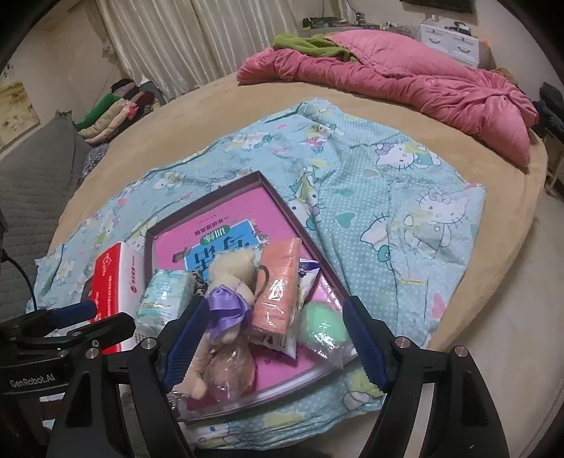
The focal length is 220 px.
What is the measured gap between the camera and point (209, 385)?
155 mm

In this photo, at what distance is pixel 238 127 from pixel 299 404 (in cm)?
64.6

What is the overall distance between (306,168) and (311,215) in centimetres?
8.7

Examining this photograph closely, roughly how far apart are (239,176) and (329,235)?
0.765ft

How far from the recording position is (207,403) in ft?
0.587

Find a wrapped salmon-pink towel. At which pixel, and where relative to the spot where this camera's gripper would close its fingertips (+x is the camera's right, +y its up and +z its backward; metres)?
(279, 292), offset (-0.001, -0.009, -0.056)

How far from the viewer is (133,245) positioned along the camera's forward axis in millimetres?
385

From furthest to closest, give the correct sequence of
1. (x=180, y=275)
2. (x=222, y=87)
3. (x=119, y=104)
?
(x=119, y=104)
(x=222, y=87)
(x=180, y=275)

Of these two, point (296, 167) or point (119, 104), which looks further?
point (119, 104)

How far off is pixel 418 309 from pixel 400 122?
0.437m

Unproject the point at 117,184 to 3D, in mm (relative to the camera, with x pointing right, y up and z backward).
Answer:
(-568, 200, -596)

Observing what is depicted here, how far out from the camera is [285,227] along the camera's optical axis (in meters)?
0.301

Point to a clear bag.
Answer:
(323, 326)

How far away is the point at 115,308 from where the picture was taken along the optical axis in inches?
7.58

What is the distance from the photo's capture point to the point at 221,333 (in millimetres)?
162

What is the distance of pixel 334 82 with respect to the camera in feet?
1.902

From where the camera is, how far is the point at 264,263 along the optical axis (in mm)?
212

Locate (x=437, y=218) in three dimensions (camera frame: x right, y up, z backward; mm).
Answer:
(214, 30, -235)

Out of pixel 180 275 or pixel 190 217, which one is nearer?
pixel 180 275
